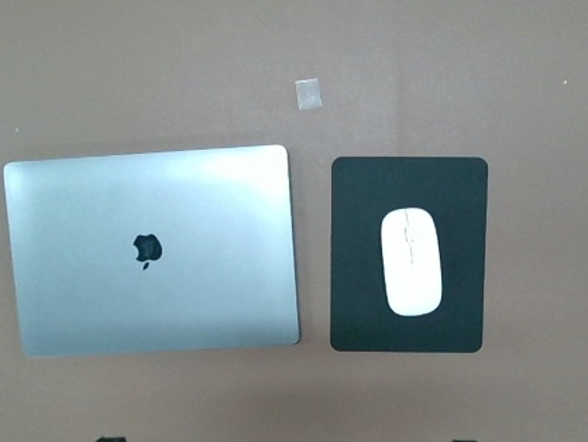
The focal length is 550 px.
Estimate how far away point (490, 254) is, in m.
0.58
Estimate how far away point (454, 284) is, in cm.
58.2
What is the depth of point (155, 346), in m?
0.59
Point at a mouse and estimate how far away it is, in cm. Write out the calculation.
Position in the image: (412, 260)
Edge pixels: (406, 208), (416, 315)
Apparent size = √((416 − 406)² + (315 − 208)²) = 107 px
True size ≈ 11.4 cm
Distance = focal length × true size ÷ apparent size = 550 × 11.4 ÷ 107 = 58.6 cm
